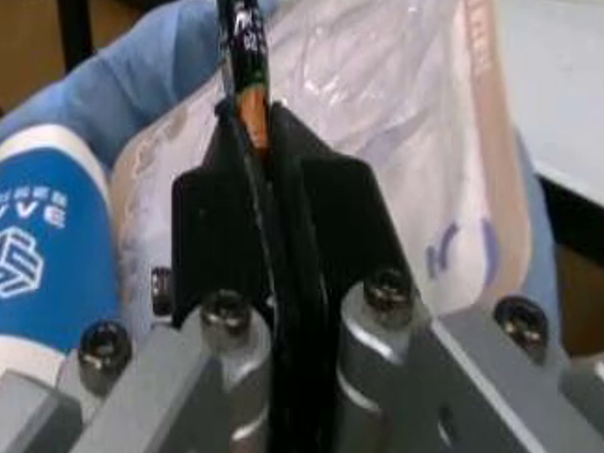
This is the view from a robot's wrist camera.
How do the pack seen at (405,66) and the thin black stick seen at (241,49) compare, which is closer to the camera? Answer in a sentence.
Between the pack seen at (405,66) and the thin black stick seen at (241,49), the one closer to the camera is the thin black stick.

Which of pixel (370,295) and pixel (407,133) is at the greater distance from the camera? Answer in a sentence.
Depth comparison of pixel (370,295) and pixel (407,133): the farther is pixel (407,133).

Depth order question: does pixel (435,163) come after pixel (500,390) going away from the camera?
yes

